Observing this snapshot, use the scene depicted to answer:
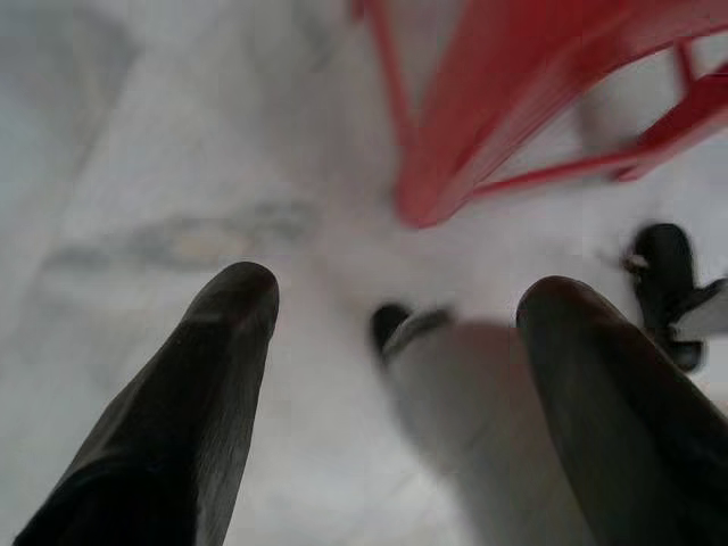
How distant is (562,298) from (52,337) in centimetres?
70.6

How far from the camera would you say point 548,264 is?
613 millimetres

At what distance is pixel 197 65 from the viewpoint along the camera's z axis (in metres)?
0.610

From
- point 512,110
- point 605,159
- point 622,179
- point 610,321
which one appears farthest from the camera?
point 622,179

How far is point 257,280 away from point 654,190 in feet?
2.184

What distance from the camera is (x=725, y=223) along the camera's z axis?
0.611m

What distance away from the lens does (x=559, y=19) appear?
19.1 centimetres

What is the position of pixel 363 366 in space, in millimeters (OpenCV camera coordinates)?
(1, 121, 617)

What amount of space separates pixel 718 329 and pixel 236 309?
1.943 ft

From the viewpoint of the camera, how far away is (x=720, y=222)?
611 mm

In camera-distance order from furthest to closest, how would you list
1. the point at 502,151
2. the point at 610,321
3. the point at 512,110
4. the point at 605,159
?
the point at 605,159, the point at 502,151, the point at 512,110, the point at 610,321

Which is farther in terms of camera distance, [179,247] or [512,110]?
[179,247]

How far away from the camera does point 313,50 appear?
0.606 metres

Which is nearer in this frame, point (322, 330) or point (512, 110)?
point (512, 110)

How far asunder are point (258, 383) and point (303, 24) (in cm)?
62.2

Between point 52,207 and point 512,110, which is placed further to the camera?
point 52,207

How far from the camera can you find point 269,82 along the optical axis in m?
0.609

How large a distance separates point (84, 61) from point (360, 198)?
40.7 cm

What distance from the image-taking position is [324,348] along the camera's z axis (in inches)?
24.31

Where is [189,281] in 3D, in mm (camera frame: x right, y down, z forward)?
(-230, 8, 619)

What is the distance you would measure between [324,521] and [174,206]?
1.533 ft

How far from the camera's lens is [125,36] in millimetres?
611

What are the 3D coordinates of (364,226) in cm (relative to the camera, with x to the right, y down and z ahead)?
(0.3, -6.4, 61.1)
